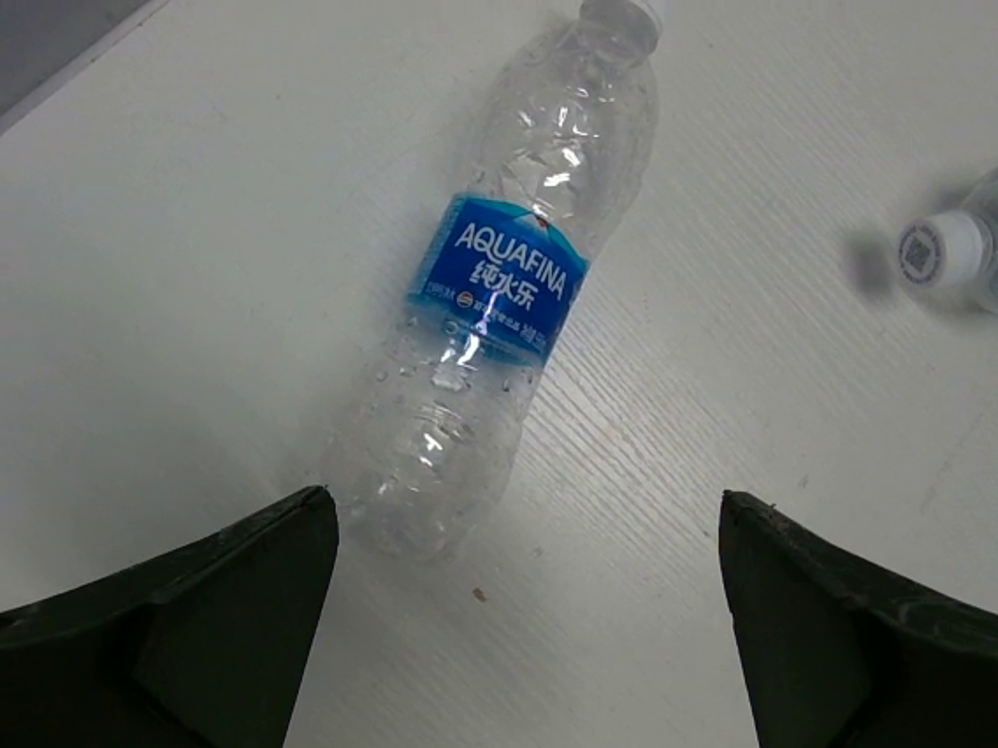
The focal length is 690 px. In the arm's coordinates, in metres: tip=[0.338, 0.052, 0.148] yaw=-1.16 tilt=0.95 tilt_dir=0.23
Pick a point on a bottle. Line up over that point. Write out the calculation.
Bottle: pixel (419, 466)
Where the gripper would land: (472, 486)
Offset right in the image ~ -0.019 m
Offset up in the image ~ 0.007 m
Image right, in the arm's axes = (cos(yaw), sin(yaw)) = (cos(-1.16), sin(-1.16)) = (0.399, -0.917)
Image up, in the arm's axes = (-sin(yaw), cos(yaw)) = (0.917, 0.399)
Move = offset right * image right + offset up * image up = -0.019 * (0.399, -0.917) + 0.007 * (0.917, 0.399) = (-0.001, 0.020) m
New position = tip + move = (0.338, 0.052) + (-0.001, 0.020) = (0.337, 0.072) m
Distance to move = sqrt((-0.001)**2 + 0.020**2) = 0.02002 m
Already lined up (within 0.02 m)? 0.02002 >= 0.02, so no
